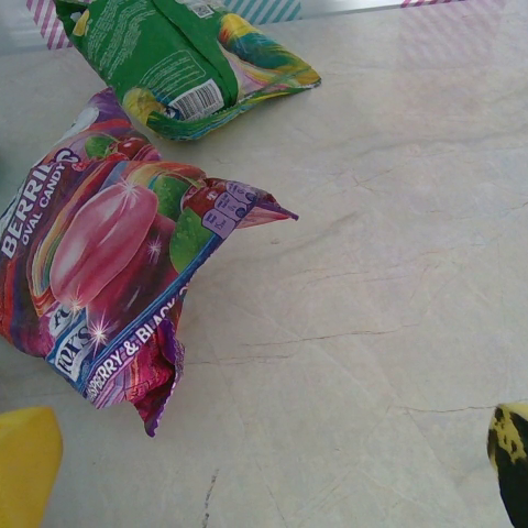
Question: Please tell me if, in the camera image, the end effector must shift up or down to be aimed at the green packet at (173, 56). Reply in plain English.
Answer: The gripper should go up.

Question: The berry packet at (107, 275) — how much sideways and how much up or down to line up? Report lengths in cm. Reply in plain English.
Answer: Translate 5.7 cm left and 0.3 cm up.

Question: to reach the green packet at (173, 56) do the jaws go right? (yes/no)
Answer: no

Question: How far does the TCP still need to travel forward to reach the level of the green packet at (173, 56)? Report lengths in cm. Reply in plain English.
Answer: The green packet at (173, 56): 21.9 cm.

